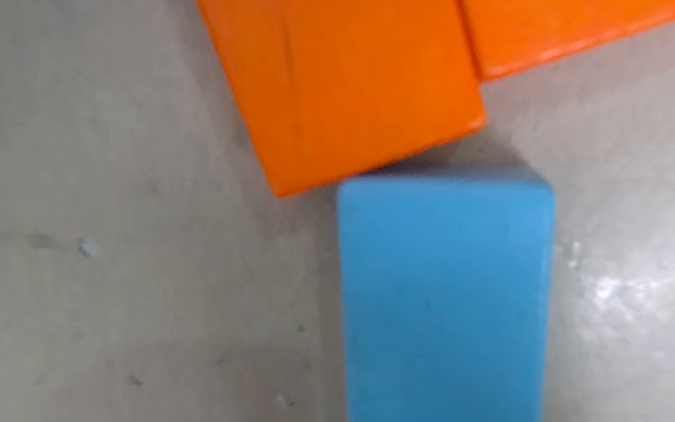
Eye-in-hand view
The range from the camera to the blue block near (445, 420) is 0.076 meters.
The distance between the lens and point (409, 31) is 0.069 meters.
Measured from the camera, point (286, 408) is 0.096 meters away.
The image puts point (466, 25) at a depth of 0.071 meters.
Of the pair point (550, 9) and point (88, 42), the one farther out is point (88, 42).
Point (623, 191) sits 0.081 meters from the camera.
